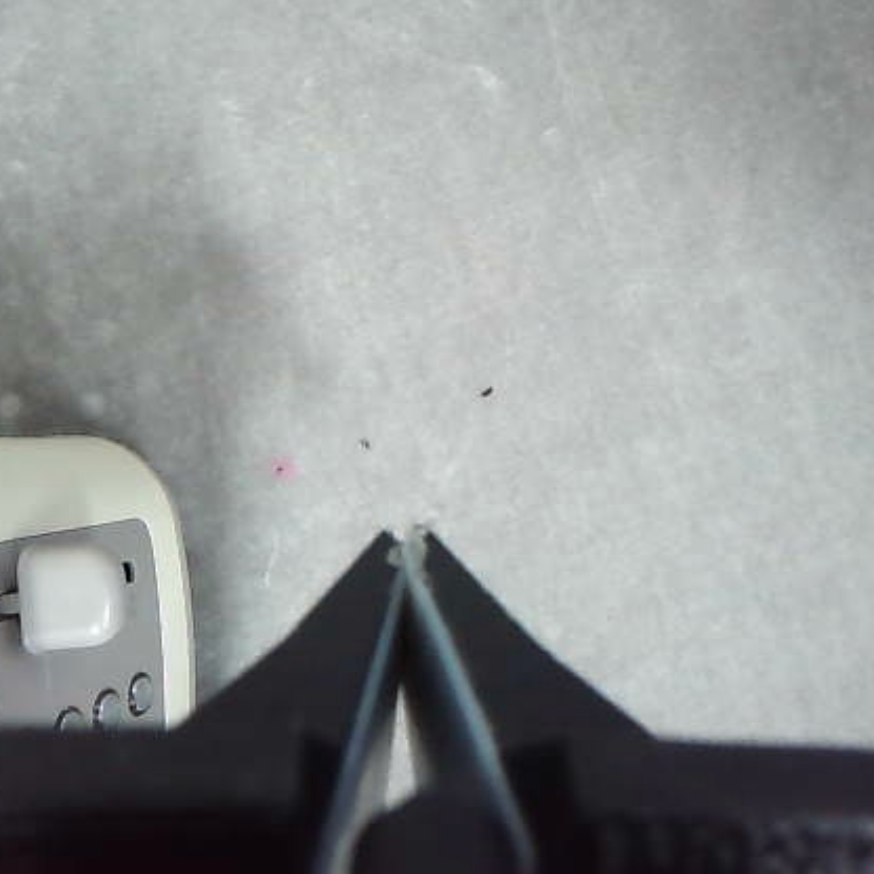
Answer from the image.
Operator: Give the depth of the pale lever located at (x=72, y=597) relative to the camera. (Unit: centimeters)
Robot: roughly 25.4 cm
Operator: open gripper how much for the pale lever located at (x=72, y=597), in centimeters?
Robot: roughly 2.8 cm
